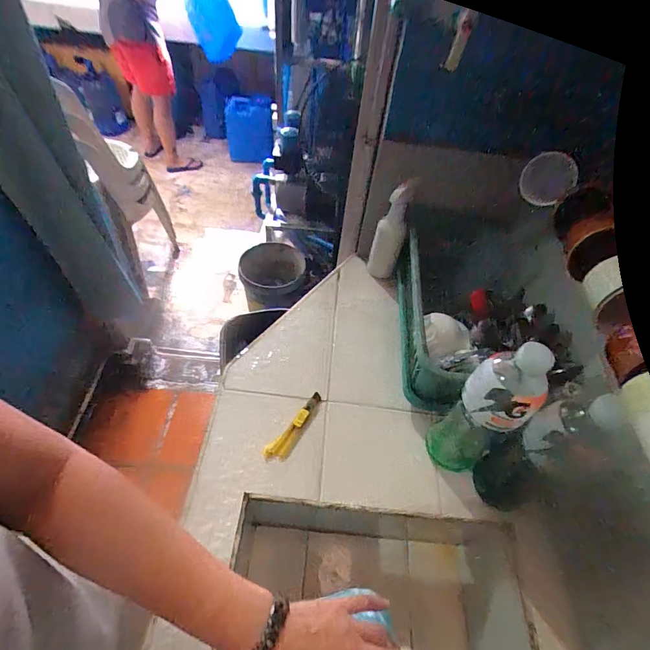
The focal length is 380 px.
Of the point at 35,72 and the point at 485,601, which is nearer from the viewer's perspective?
the point at 485,601

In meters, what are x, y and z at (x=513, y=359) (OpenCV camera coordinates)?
(0.241, 0.044, 0.483)

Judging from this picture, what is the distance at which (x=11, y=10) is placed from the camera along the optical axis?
2.284 ft

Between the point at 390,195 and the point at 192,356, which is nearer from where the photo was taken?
the point at 390,195

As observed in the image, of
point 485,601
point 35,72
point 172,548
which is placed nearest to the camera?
point 172,548

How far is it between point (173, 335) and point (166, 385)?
33.1 centimetres

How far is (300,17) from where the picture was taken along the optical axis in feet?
4.43

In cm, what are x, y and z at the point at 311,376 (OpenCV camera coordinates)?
(-2.8, 10.2, 74.9)

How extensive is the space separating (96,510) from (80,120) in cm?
134.7

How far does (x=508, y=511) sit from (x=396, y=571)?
274 mm

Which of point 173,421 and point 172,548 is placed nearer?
point 172,548

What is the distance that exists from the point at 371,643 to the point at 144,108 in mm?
2812

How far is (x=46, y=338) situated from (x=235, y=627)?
4.720ft

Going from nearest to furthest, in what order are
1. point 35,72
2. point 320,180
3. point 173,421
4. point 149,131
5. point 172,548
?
point 172,548, point 35,72, point 173,421, point 320,180, point 149,131

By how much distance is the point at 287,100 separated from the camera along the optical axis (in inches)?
79.29

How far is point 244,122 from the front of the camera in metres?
2.35

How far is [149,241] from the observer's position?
2158 mm

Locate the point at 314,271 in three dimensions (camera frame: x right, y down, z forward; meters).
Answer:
(-0.048, -0.255, 1.807)

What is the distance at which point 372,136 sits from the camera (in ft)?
2.67

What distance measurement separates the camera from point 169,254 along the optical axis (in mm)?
2076

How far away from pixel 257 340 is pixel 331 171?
3.490ft

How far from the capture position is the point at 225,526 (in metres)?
0.58

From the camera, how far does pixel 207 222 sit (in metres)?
2.43
